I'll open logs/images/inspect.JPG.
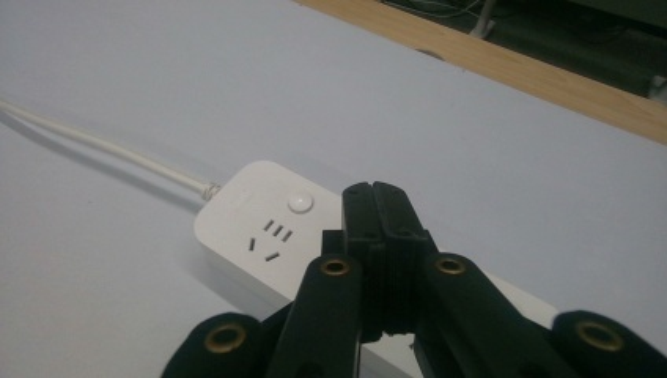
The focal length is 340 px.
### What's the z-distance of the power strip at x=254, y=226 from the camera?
Around 19.0 cm.

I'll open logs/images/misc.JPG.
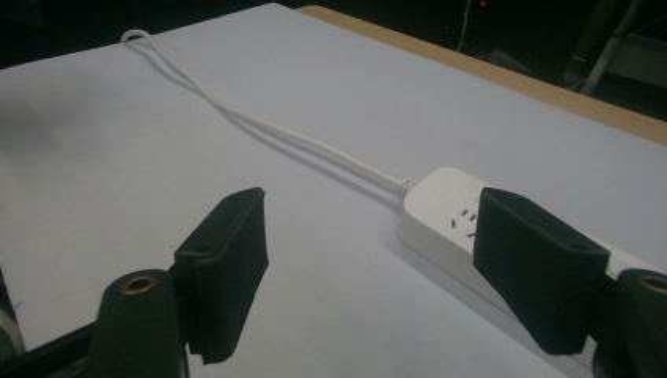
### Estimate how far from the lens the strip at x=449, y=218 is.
The camera is 22.7 cm from the strip at x=449, y=218.

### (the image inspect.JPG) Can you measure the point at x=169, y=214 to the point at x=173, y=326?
Approximately 7.3 cm.

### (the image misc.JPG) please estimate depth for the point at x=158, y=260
The camera is 24.0 cm from the point at x=158, y=260.

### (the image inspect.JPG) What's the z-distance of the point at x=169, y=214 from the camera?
About 22.5 cm.

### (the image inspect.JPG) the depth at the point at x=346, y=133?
I'd say 27.4 cm.

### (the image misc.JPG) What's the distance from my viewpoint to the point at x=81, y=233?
That's 25.7 cm.

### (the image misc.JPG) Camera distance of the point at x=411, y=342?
It's about 19.8 cm away.

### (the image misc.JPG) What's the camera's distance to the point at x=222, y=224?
Around 7.9 cm.

